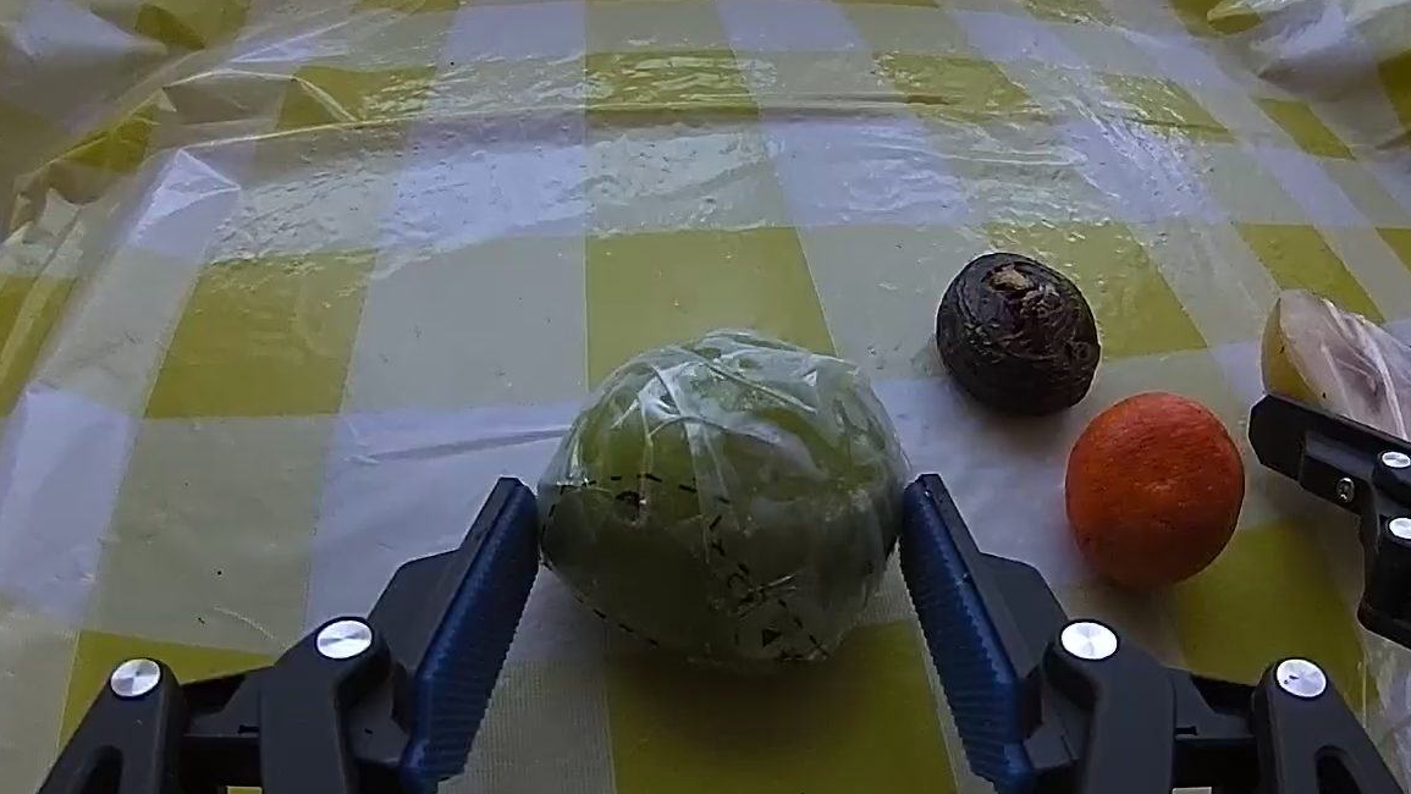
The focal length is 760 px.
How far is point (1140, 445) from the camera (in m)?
0.123
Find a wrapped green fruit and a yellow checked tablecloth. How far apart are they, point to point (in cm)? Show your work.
Wrapped green fruit: at (720, 500), depth ≈ 10.2 cm
Yellow checked tablecloth: at (720, 109), depth ≈ 24.7 cm
Difference across the image ≈ 9.3 cm
Depth difference = 24.7 - 10.2 = 14.5 cm
Straight-line distance = √(difference across the image² + depth difference²) = √(9.3² + 14.5²) = 17.2 cm
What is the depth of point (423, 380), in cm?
15.9
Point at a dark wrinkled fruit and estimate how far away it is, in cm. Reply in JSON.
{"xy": [1019, 335], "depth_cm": 15.5}
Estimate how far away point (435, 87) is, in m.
0.250
